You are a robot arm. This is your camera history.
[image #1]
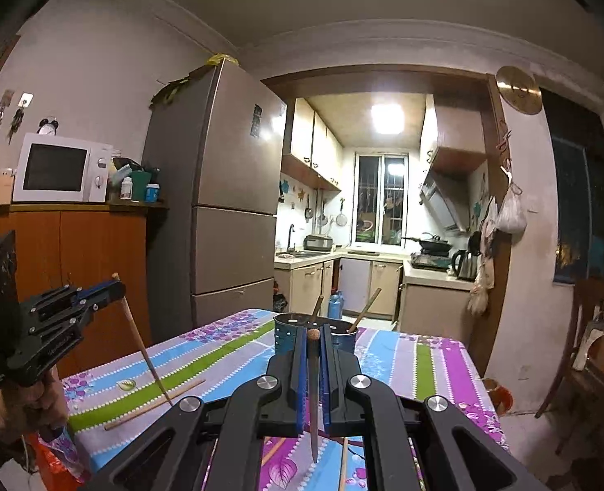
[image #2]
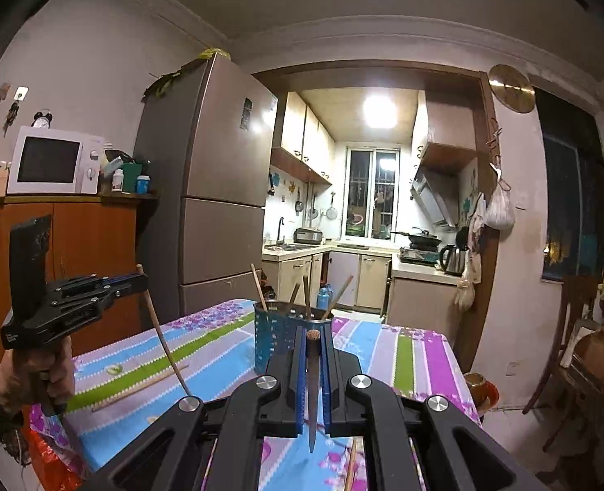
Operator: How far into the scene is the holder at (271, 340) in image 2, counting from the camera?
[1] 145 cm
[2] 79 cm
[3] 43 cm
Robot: 3
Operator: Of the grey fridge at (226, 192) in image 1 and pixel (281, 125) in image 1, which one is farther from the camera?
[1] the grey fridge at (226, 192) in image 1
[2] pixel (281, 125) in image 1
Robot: 2
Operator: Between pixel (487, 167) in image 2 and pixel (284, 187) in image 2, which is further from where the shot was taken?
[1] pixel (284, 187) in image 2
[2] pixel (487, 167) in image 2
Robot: 1
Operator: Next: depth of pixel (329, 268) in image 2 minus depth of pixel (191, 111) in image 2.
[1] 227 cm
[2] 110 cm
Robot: 1
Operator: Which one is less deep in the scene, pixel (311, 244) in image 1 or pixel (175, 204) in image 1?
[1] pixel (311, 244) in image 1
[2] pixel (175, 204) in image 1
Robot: 2
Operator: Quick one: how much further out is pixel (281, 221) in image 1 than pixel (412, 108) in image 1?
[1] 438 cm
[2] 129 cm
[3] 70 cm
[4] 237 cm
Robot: 3
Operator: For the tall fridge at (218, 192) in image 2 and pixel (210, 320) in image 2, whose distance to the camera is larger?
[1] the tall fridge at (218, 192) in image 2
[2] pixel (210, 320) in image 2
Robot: 1
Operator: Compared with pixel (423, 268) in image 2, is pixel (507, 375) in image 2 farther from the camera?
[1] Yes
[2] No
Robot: 2
